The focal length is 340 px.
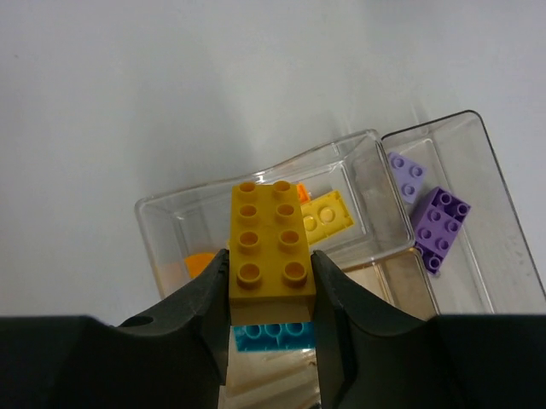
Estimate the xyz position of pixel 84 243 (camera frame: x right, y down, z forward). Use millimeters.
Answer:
(-150, 28, 258)

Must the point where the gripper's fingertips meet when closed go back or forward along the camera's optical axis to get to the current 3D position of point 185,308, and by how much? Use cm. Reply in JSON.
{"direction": "back", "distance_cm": 6.5}

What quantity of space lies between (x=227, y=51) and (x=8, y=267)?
0.241 m

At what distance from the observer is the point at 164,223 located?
0.861 feet

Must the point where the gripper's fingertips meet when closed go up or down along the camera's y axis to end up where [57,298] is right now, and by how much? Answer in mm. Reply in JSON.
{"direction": "down", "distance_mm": 47}

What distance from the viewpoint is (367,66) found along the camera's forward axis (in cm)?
28.6

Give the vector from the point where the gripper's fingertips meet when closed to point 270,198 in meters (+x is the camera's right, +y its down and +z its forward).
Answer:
(-0.001, -0.027, 0.003)

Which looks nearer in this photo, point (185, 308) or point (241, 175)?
point (185, 308)

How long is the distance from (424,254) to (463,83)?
15.5 cm

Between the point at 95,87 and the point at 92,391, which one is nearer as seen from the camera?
the point at 92,391

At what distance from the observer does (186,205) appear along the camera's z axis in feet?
0.871

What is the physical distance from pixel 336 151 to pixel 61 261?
23.1cm

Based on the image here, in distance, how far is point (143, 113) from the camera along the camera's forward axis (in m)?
0.270

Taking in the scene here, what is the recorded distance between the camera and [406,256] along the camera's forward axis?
0.732ft

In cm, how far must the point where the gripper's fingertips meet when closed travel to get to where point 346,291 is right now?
5.7

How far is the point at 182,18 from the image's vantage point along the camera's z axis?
278mm

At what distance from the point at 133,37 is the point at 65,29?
0.055 m

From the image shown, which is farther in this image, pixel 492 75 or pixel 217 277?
pixel 492 75

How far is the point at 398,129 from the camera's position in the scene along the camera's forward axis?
0.283 m

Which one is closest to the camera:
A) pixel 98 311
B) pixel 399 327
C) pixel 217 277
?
pixel 399 327

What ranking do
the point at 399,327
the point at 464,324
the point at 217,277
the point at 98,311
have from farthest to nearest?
the point at 98,311 → the point at 217,277 → the point at 399,327 → the point at 464,324

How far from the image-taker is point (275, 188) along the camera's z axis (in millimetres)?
153

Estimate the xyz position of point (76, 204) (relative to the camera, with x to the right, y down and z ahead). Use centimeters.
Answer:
(-15.7, -0.2, 26.0)

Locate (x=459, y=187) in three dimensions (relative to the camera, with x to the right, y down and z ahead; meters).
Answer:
(0.155, -0.017, 0.283)

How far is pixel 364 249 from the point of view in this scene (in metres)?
0.271

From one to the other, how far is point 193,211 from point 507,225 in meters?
0.263

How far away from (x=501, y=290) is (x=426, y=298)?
110 millimetres
